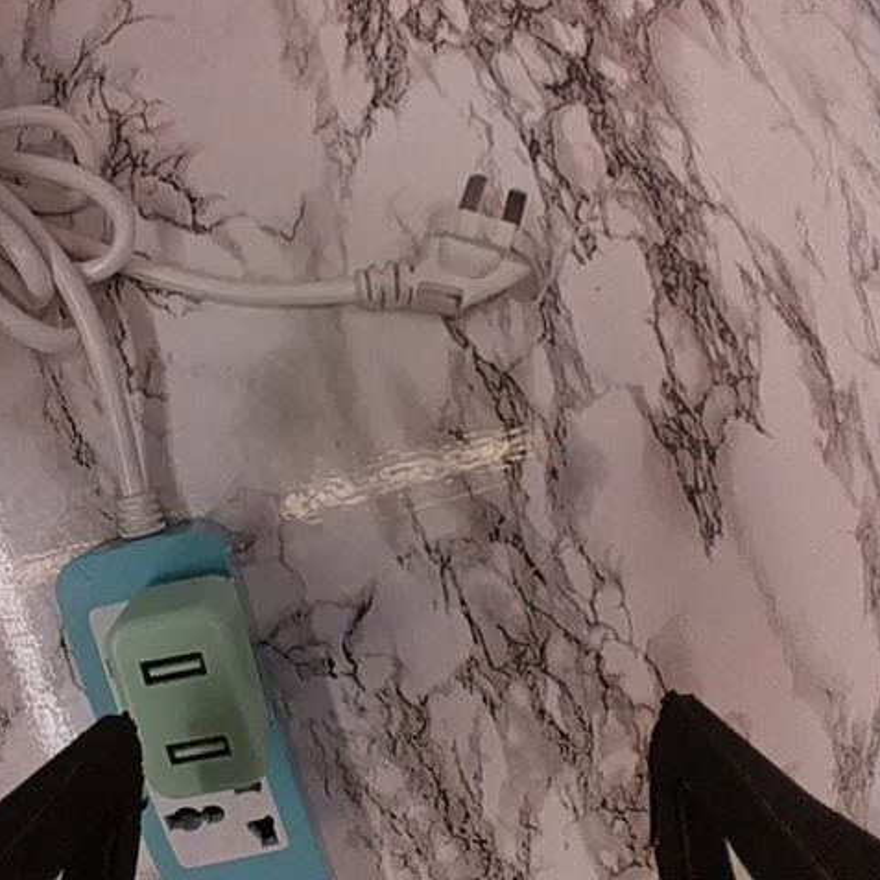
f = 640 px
After a vertical flip (top swapped with bottom), which half of the image would the white power strip at (214,829) be in, left or right?
[1] right
[2] left
[2] left
If depth is the z coordinate along the optical axis, pointing away from the lens, is the depth of the plug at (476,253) lower than that of the green adapter?
[1] no
[2] yes
[1] no
If a sideways scanning beam hits the plug after the green adapter, is it travelling toward the right or left?
[1] right
[2] left
[1] right
Suppose a leash fixed at the camera lets a toy go as far as the green adapter at most. Could the toy get to the plug?
[1] yes
[2] no
[2] no
A hand reaching in from which edge of the photo is more likely to knock the green adapter, left or right?
[1] left
[2] right
[1] left
In normalised coordinates running from -1 at the left edge to +1 at the right edge, is the white power strip at (214,829)'s horizontal coordinate negative or positive?
[1] positive
[2] negative
[2] negative
